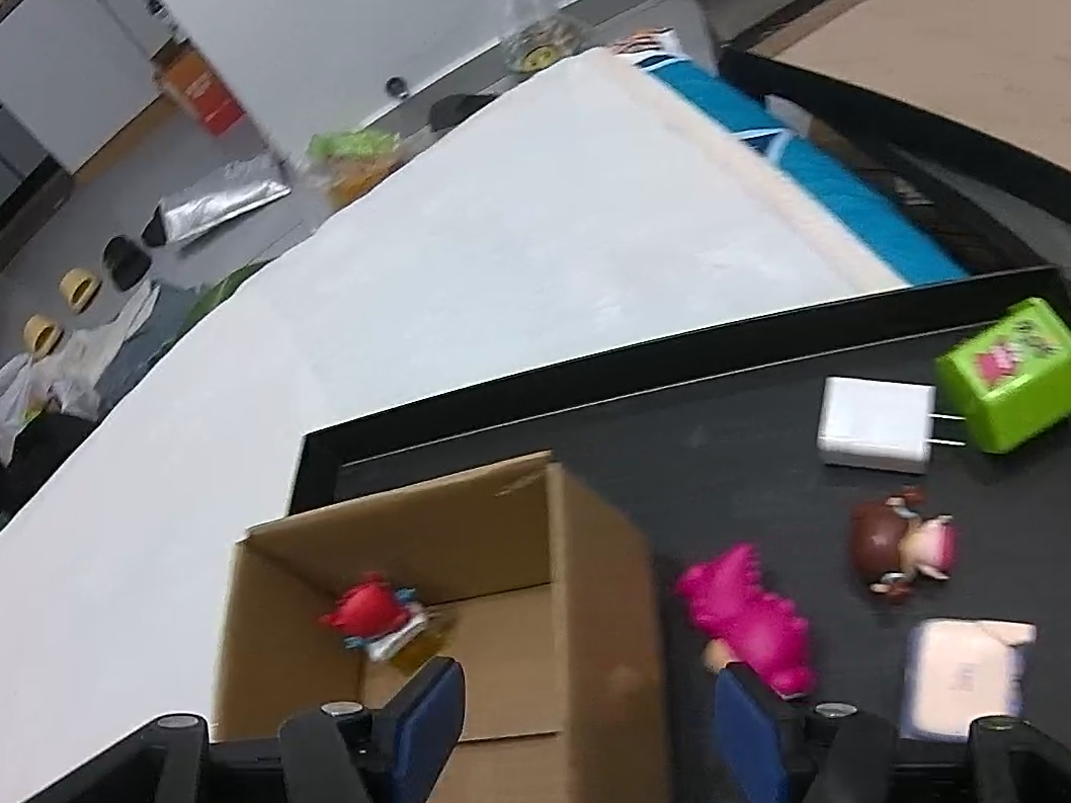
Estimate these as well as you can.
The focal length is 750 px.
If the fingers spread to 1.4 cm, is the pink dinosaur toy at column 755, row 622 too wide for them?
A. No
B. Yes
B
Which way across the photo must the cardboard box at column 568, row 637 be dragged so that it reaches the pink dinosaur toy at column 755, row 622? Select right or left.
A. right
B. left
A
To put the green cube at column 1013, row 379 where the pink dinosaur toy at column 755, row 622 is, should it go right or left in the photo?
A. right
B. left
B
